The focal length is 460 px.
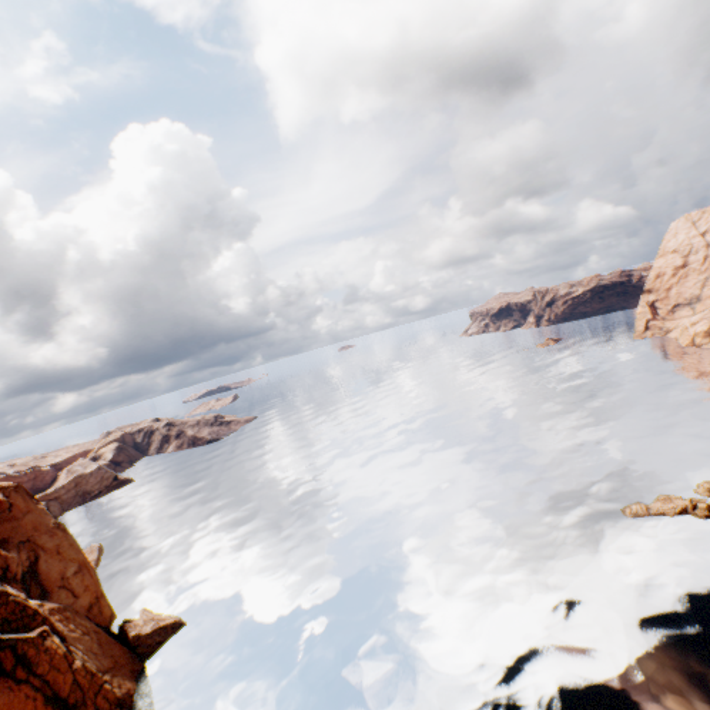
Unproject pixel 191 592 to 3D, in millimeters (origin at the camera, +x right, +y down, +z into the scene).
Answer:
(-19284, 28220, 54308)

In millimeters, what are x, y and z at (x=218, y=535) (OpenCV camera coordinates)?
(-20433, 27286, 68942)

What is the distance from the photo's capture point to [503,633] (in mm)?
34410

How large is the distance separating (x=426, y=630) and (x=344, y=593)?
10.8 metres

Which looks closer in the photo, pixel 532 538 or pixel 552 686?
pixel 552 686

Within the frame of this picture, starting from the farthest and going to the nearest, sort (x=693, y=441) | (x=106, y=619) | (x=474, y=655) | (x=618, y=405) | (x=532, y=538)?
(x=618, y=405) → (x=693, y=441) → (x=106, y=619) → (x=532, y=538) → (x=474, y=655)

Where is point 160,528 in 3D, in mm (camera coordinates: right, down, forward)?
(-33644, 30176, 79462)

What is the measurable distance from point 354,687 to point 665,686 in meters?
20.1

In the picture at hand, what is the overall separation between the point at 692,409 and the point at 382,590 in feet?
171

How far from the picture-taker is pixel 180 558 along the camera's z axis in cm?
6480

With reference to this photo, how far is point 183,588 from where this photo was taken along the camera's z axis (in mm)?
55919

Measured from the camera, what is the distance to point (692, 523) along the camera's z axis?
4054cm

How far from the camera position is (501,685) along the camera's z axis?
99.3ft

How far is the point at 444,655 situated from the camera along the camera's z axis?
112 feet

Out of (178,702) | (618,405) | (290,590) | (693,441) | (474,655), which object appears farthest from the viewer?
(618,405)

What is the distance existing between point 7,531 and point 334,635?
111ft

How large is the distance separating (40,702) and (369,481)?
49.8m

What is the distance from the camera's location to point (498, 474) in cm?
6206

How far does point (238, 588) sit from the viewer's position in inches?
2051

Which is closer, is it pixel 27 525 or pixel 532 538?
pixel 532 538

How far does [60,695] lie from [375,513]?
37914 millimetres

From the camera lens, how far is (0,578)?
40.9 meters

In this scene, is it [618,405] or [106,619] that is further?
[618,405]
